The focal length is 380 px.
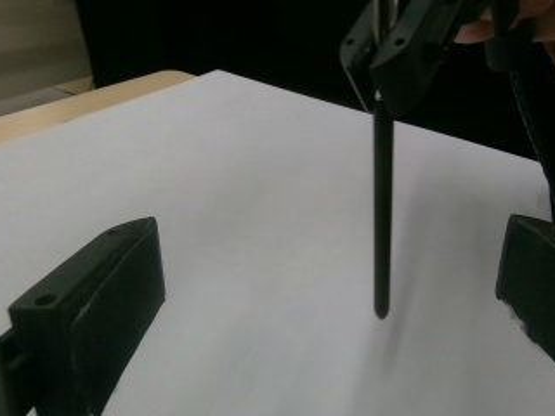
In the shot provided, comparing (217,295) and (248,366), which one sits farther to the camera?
(217,295)

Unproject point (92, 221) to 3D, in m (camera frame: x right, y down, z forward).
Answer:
(-0.141, 0.010, 0.293)

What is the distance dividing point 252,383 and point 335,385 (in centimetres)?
4.5

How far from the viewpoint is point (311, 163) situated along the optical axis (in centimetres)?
40.0

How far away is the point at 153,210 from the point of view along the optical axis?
31.1 cm

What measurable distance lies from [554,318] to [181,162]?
1.132 feet

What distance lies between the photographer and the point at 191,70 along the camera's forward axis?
1.338m

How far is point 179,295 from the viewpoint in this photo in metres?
0.243

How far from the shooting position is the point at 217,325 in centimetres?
22.8

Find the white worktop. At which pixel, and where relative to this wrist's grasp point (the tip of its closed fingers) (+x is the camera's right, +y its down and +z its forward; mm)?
(228, 174), offset (-62, -40, 253)

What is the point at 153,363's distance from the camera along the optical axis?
0.204 m

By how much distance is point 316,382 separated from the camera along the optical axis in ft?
0.669

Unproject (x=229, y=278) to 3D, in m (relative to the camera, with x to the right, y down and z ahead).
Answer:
(-0.032, 0.048, 0.259)

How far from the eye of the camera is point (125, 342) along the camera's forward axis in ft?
0.242

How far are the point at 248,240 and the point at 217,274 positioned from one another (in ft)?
0.139

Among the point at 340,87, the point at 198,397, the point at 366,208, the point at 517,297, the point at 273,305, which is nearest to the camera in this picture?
the point at 517,297

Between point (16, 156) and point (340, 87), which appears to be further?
point (340, 87)

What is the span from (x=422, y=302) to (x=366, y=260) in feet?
0.166
